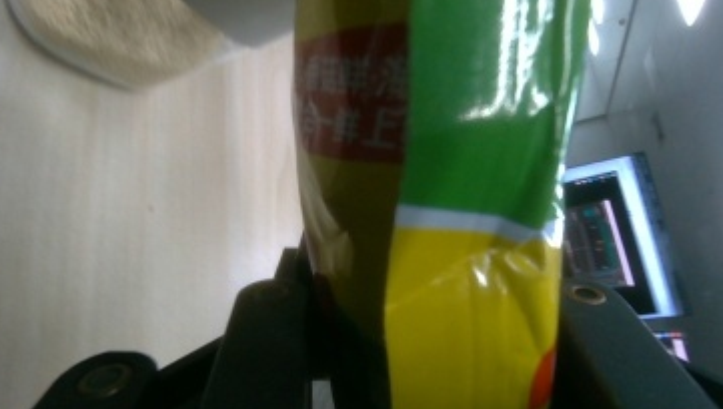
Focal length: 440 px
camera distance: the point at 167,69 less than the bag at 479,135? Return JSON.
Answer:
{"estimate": false}
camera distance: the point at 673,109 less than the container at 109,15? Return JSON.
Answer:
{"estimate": false}
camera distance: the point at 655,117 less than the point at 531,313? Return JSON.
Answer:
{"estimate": false}
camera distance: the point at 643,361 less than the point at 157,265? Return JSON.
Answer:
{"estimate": true}
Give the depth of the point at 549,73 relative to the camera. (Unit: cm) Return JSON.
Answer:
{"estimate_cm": 5.3}
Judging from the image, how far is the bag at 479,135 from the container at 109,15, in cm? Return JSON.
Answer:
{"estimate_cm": 17.2}
